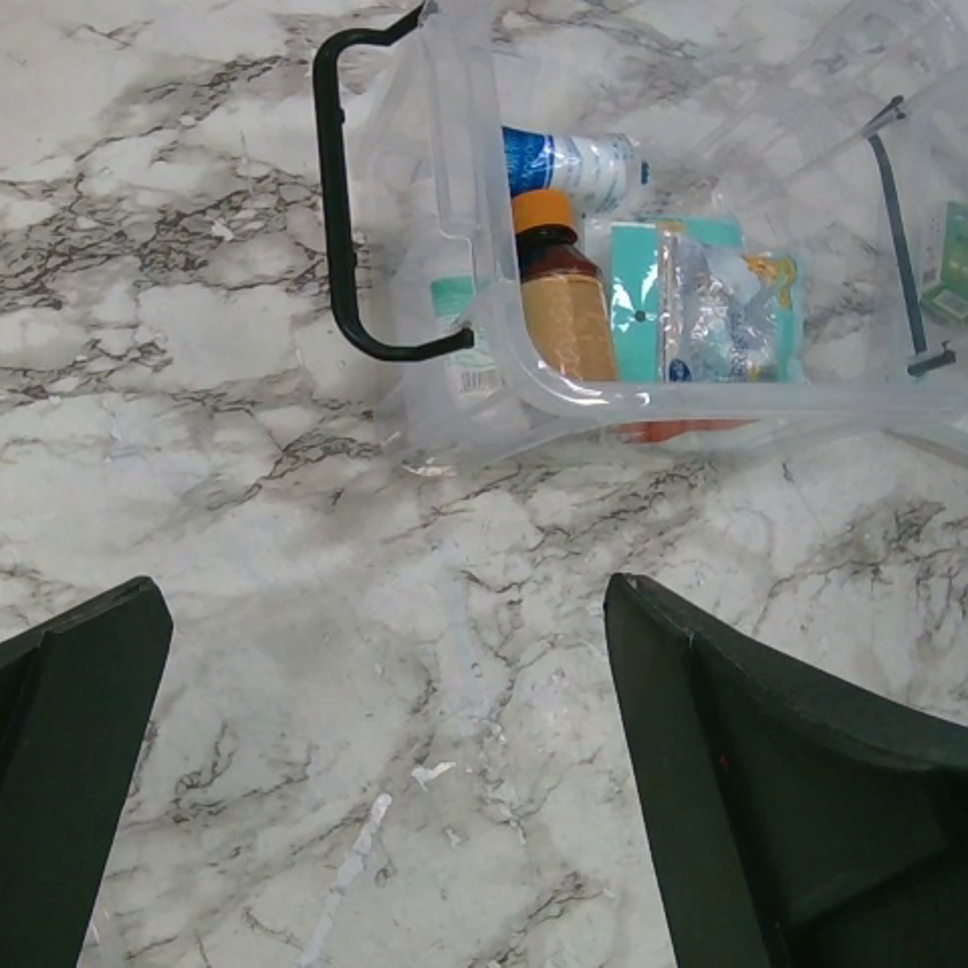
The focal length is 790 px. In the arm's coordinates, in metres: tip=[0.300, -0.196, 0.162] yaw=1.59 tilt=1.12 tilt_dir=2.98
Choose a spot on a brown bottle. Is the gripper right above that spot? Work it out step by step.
Brown bottle: pixel (563, 313)
Where the gripper would land: (259, 630)
Error right in the picture ≈ 0.103 m
Error up in the picture ≈ 0.118 m
Picture right, in the arm's axes = (cos(yaw), sin(yaw)) = (cos(1.59), sin(1.59)) = (-0.019, 1.000)
Picture up, in the arm's axes = (-sin(yaw), cos(yaw)) = (-1.000, -0.019)
Move = error right * picture right + error up * picture up = 0.103 * (-0.019, 1.000) + 0.118 * (-1.000, -0.019) = (-0.120, 0.101) m
Target = tip + move = (0.300, -0.196) + (-0.120, 0.101) = (0.180, -0.095) m
Distance to move = sqrt((-0.120)^2 + 0.101^2) = 0.157 m
Lined up (within 0.02 m)? 0.157 >= 0.02, so no
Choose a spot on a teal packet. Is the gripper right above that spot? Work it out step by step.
Teal packet: pixel (706, 303)
Where the gripper would land: (259, 630)
Error right in the picture ≈ 0.174 m
Error up in the picture ≈ 0.135 m
Picture right, in the arm's axes = (cos(yaw), sin(yaw)) = (cos(1.59), sin(1.59)) = (-0.019, 1.000)
Picture up, in the arm's axes = (-sin(yaw), cos(yaw)) = (-1.000, -0.019)
Move = error right * picture right + error up * picture up = 0.174 * (-0.019, 1.000) + 0.135 * (-1.000, -0.019) = (-0.138, 0.171) m
Target = tip + move = (0.300, -0.196) + (-0.138, 0.171) = (0.162, -0.025) m
Distance to move = sqrt((-0.138)^2 + 0.171^2) = 0.220 m
Lined up (within 0.02 m)? 0.220 >= 0.02, so no
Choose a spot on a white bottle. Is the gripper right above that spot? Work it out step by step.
White bottle: pixel (573, 158)
Where the gripper would land: (259, 630)
Error right in the picture ≈ 0.116 m
Error up in the picture ≈ 0.194 m
Picture right, in the arm's axes = (cos(yaw), sin(yaw)) = (cos(1.59), sin(1.59)) = (-0.019, 1.000)
Picture up, in the arm's axes = (-sin(yaw), cos(yaw)) = (-1.000, -0.019)
Move = error right * picture right + error up * picture up = 0.116 * (-0.019, 1.000) + 0.194 * (-1.000, -0.019) = (-0.196, 0.112) m
Target = tip + move = (0.300, -0.196) + (-0.196, 0.112) = (0.104, -0.084) m
Distance to move = sqrt((-0.196)^2 + 0.112^2) = 0.226 m
Lined up (within 0.02 m)? 0.226 >= 0.02, so no
